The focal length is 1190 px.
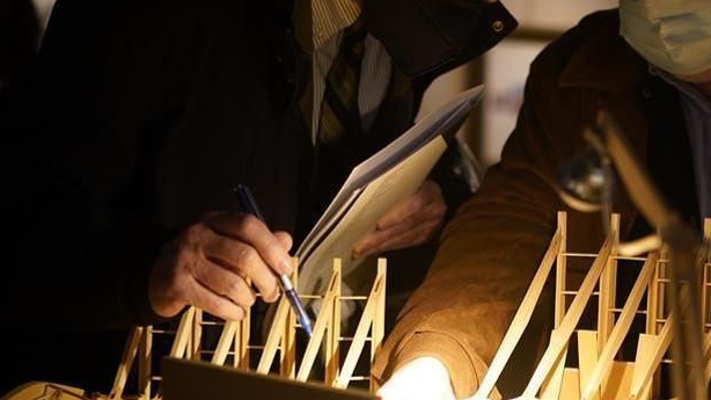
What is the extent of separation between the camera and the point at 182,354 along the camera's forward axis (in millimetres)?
1315

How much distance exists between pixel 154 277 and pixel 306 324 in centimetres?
22

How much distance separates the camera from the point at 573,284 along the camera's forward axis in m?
1.73

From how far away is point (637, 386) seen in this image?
118 centimetres

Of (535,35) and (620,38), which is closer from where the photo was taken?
(620,38)

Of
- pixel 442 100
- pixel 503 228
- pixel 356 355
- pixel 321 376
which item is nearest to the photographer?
pixel 356 355

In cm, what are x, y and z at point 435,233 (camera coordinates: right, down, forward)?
(13, 6, 197)

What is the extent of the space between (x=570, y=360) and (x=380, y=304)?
2.66 feet

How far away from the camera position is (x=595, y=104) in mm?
1694

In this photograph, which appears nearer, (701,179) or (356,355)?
(356,355)

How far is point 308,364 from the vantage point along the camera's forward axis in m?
1.24

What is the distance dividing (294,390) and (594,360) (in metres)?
0.46

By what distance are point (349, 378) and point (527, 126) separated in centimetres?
62

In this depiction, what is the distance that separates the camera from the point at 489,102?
6.08 metres

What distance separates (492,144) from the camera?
19.9 ft

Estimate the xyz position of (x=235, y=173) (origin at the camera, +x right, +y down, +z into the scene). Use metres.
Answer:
(-0.17, -0.04, 1.70)

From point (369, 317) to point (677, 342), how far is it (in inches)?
23.6

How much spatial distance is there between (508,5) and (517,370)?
416 cm

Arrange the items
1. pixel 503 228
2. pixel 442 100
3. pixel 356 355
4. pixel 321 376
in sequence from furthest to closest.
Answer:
pixel 442 100, pixel 321 376, pixel 503 228, pixel 356 355

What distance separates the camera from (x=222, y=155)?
5.55 ft

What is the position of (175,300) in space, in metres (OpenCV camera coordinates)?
(-0.20, 0.11, 1.37)

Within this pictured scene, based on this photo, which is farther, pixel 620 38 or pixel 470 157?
pixel 470 157

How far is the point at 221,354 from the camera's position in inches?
49.0
